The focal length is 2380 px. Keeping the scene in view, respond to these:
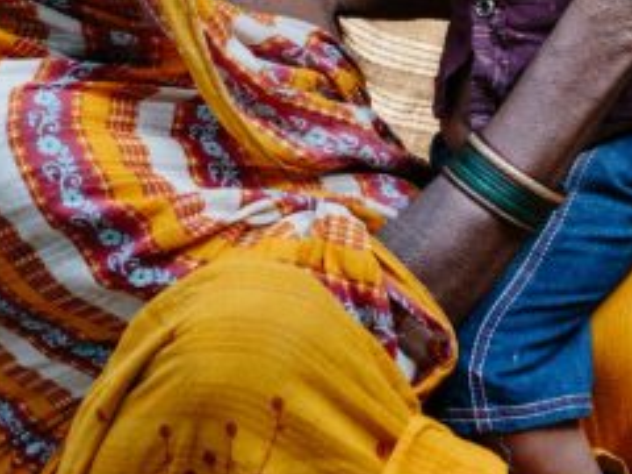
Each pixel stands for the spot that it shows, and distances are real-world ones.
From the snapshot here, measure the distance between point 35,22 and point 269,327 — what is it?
0.52 metres

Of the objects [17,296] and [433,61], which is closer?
[17,296]

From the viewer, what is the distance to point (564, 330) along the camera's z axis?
8.06 feet

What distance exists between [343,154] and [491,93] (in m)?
0.17

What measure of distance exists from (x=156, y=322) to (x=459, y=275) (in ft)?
1.06

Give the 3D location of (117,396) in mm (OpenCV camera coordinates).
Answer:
(-189, 152, 2273)

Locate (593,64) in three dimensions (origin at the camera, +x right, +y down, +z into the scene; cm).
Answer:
(29, -18, 244)

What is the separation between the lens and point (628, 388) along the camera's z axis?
8.29ft

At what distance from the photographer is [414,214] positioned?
2441 mm

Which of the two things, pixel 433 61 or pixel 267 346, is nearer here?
pixel 267 346

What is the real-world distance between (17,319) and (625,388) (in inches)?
25.5

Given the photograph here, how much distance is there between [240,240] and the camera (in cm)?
240

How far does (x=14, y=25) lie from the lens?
8.33 feet

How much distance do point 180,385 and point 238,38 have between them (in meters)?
0.48

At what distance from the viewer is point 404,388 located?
89.4 inches

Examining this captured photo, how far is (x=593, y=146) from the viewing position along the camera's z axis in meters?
2.53

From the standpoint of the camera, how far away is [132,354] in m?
2.27

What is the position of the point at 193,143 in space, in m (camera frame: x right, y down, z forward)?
(-0.13, -0.10, 2.50)

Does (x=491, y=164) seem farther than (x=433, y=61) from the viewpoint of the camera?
No

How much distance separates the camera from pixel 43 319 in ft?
8.16

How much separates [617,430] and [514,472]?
0.17 m
